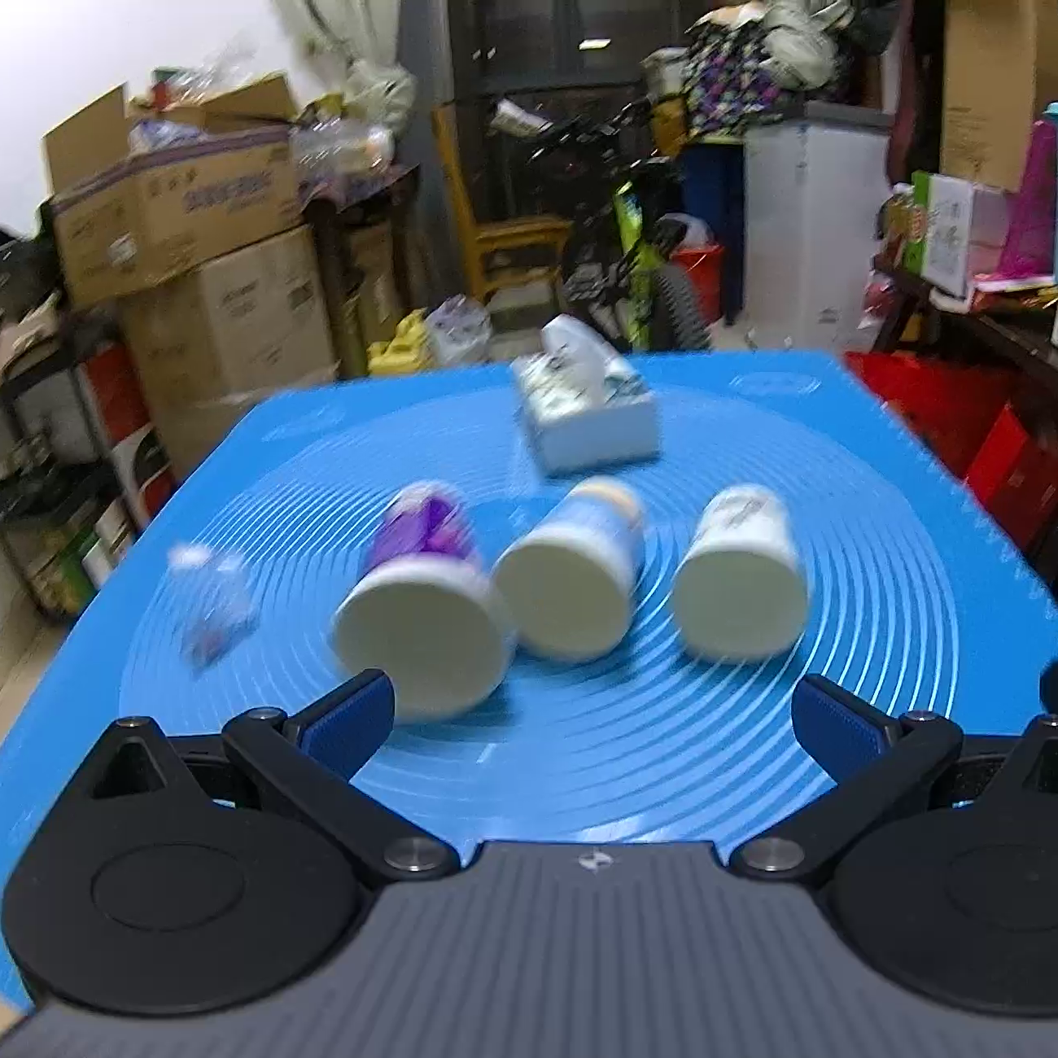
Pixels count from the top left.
would the tissue box near (588, 412) be more than 8 inches across
Return a boolean. False
The tissue box near (588, 412) or the purple cup near (421, 619): which one is farther away from the camera? The more distant is the tissue box.
depth of the blue mat near (880, 587)
Give it in inches. Roughly is fine. The camera is 13 inches from the blue mat near (880, 587).
Distance from the white patterned cup near (742, 583) to the blue-and-yellow cup near (571, 591)? Give it in inches. Roughly is fine. About 3 inches apart.
